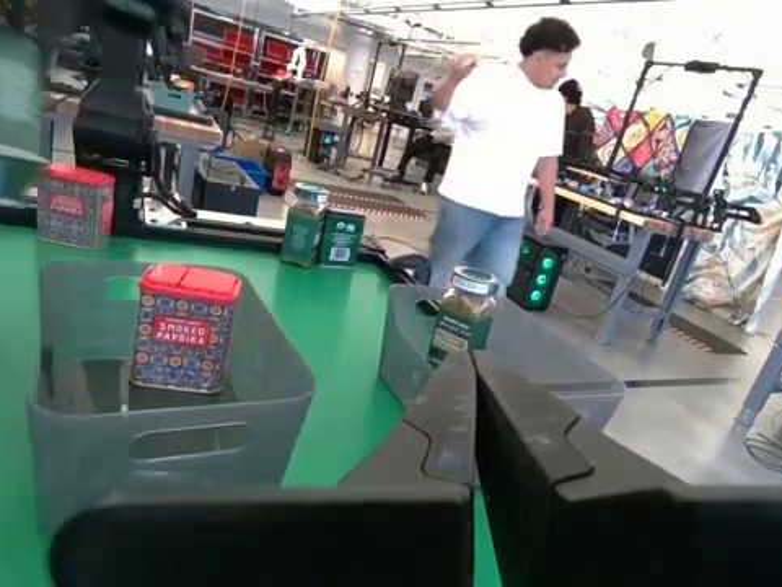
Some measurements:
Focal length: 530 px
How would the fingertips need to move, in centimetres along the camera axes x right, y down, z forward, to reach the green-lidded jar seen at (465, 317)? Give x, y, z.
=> [3.8, 0.5, 38.0]
